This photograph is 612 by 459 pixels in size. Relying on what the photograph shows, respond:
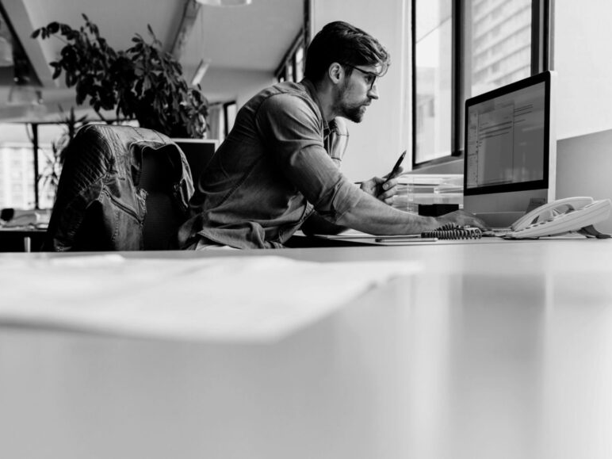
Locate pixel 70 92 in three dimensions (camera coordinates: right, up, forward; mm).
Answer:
(-3673, 2149, 10111)

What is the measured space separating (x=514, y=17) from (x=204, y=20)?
15.9ft

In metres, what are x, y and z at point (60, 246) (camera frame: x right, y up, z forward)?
(-0.65, -0.04, 1.72)

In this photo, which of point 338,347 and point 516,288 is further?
point 516,288

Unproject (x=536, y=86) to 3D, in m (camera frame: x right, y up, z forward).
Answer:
(0.65, 0.41, 1.76)

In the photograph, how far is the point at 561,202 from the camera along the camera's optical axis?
157 centimetres

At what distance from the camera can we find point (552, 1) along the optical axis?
2611mm

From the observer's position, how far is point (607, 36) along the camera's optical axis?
2.32m

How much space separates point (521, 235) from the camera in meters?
1.43

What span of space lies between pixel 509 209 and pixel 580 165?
36 centimetres

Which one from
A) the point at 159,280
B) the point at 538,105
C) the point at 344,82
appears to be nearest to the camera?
the point at 159,280

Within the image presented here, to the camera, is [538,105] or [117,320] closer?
[117,320]

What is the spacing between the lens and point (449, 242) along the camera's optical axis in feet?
4.30

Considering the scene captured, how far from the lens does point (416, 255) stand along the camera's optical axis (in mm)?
759

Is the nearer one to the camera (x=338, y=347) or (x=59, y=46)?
(x=338, y=347)

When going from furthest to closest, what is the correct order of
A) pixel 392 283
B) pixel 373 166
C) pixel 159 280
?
pixel 373 166 > pixel 392 283 > pixel 159 280

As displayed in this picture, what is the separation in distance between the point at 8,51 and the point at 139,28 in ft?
9.53

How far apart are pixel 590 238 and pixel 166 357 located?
57.0 inches

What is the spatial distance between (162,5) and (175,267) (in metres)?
7.01

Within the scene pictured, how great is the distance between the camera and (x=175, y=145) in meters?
2.09

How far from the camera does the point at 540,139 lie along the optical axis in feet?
5.66

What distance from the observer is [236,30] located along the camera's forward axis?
7.58 metres

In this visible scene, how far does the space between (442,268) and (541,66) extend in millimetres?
2338
